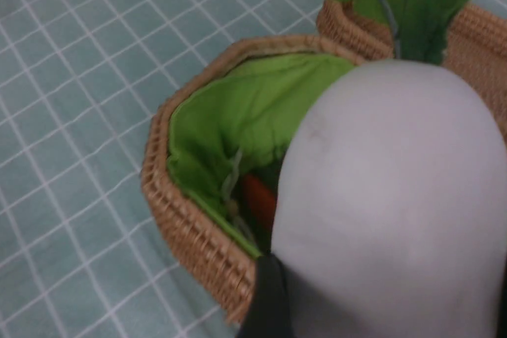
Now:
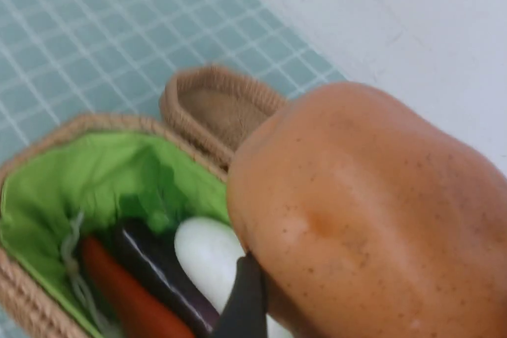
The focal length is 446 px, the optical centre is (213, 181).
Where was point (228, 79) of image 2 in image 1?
out of view
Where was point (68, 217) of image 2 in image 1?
[227, 156]
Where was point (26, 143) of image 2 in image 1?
[177, 88]
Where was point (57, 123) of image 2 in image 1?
[206, 64]
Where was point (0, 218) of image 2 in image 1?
[169, 154]
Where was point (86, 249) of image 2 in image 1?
[247, 188]
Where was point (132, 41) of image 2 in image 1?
out of view
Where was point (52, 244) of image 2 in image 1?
[213, 184]
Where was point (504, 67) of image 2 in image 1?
out of view
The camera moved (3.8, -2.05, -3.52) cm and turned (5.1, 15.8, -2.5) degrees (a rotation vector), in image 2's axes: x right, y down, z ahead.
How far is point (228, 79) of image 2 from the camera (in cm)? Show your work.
In image 1: out of view, so can't triangulate
Estimated depth ~ 50.7 cm
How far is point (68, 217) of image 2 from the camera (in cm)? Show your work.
In image 1: (227, 156)
Lens distortion: small
Without the rotation = (227, 156) rotated by (-5.1, -15.8, 2.5) degrees = (102, 194)
Disparity in x = 102 - 68 = 34 px
Pixels from centre = 102 - 213 = -111 px
Depth = (focal length * move right - pixels from centre * move ahead) / disparity = (446 * 3.8 - (-111) * (-3.52)) / 34 = (1694.8 - 390.72) / 34 = 1304.08 / 34 = 38.4 cm
